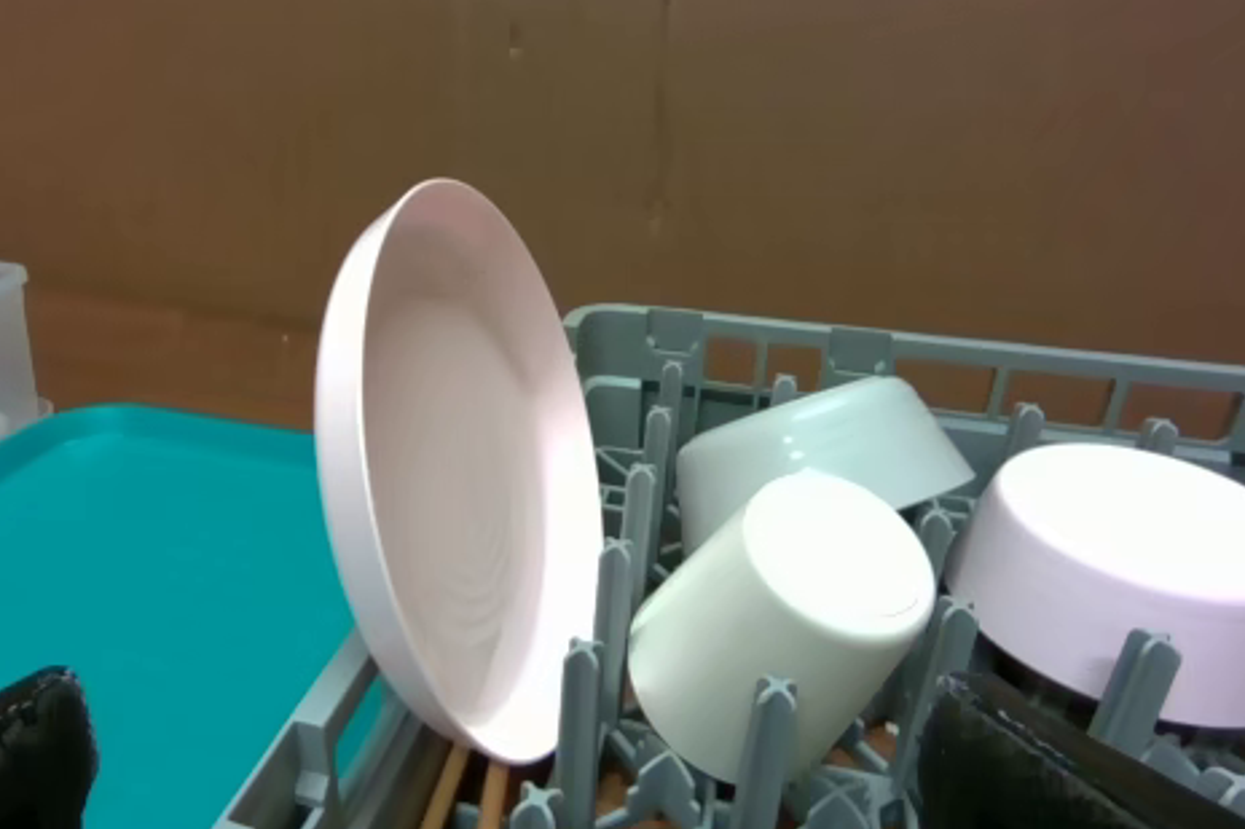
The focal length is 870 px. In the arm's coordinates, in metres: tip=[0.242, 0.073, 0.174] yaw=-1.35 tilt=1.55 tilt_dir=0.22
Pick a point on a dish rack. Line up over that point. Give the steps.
Dish rack: pixel (315, 827)
Where the gripper would land: below the image
Error right in the image ≈ -0.043 m
Error up in the image ≈ 0.069 m
Image right, in the arm's axes = (cos(yaw), sin(yaw)) = (cos(-1.35), sin(-1.35)) = (0.219, -0.976)
Image up, in the arm's axes = (-sin(yaw), cos(yaw)) = (0.976, 0.219)
Move = error right · image right + error up · image up = -0.043 · (0.219, -0.976) + 0.069 · (0.976, 0.219) = (0.058, 0.057) m
Goal = tip + move = (0.242, 0.073) + (0.058, 0.057) = (0.300, 0.130) m
Length of the move = √(0.058² + 0.057²) = 0.081 m
Lined up to begin with (within 0.02 m)? 0.081 ≥ 0.02, so no
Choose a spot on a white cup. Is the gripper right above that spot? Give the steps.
White cup: pixel (798, 599)
Where the gripper would land: below the image
Error right in the image ≈ 0.078 m
Error up in the image ≈ 0.114 m
Image right, in the arm's axes = (cos(yaw), sin(yaw)) = (cos(-1.35), sin(-1.35)) = (0.219, -0.976)
Image up, in the arm's axes = (-sin(yaw), cos(yaw)) = (0.976, 0.219)
Move = error right · image right + error up · image up = 0.078 · (0.219, -0.976) + 0.114 · (0.976, 0.219) = (0.128, -0.051) m
Goal = tip + move = (0.242, 0.073) + (0.128, -0.051) = (0.370, 0.022) m
Length of the move = √(0.128² + (-0.051)²) = 0.138 m
Lined up (within 0.02 m)? 0.138 ≥ 0.02, so no
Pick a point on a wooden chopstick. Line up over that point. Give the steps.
Wooden chopstick: pixel (441, 803)
Where the gripper would land: below the image
Error right in the image ≈ -0.018 m
Error up in the image ≈ 0.117 m
Image right, in the arm's axes = (cos(yaw), sin(yaw)) = (cos(-1.35), sin(-1.35)) = (0.219, -0.976)
Image up, in the arm's axes = (-sin(yaw), cos(yaw)) = (0.976, 0.219)
Move = error right · image right + error up · image up = -0.018 · (0.219, -0.976) + 0.117 · (0.976, 0.219) = (0.110, 0.043) m
Goal = tip + move = (0.242, 0.073) + (0.110, 0.043) = (0.352, 0.116) m
Length of the move = √(0.110² + 0.043²) = 0.118 m
Lined up to begin with (within 0.02 m)? 0.118 ≥ 0.02, so no
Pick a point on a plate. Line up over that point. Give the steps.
Plate: pixel (460, 481)
Where the gripper would land: below the image
Error right in the image ≈ -0.015 m
Error up in the image ≈ 0.189 m
Image right, in the arm's axes = (cos(yaw), sin(yaw)) = (cos(-1.35), sin(-1.35)) = (0.219, -0.976)
Image up, in the arm's axes = (-sin(yaw), cos(yaw)) = (0.976, 0.219)
Move = error right · image right + error up · image up = -0.015 · (0.219, -0.976) + 0.189 · (0.976, 0.219) = (0.181, 0.056) m
Goal = tip + move = (0.242, 0.073) + (0.181, 0.056) = (0.423, 0.129) m
Length of the move = √(0.181² + 0.056²) = 0.189 m
Lined up to begin with (within 0.02 m)? 0.189 ≥ 0.02, so no
